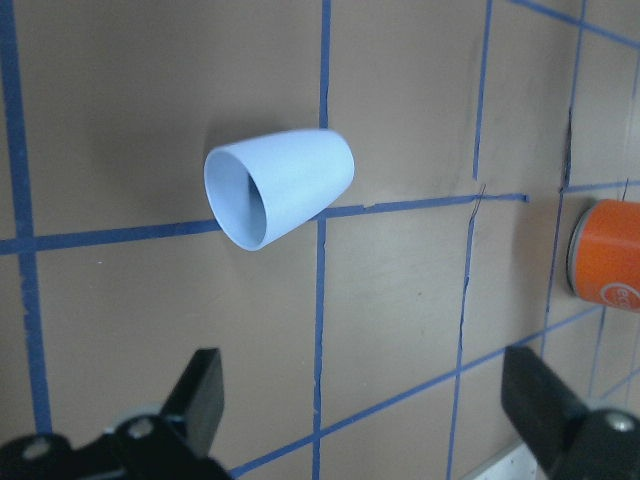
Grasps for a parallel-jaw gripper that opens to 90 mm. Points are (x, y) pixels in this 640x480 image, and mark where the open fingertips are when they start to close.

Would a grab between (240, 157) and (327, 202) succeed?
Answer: No

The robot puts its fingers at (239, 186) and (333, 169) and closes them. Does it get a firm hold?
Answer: No

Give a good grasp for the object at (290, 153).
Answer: [[271, 121], [306, 228]]

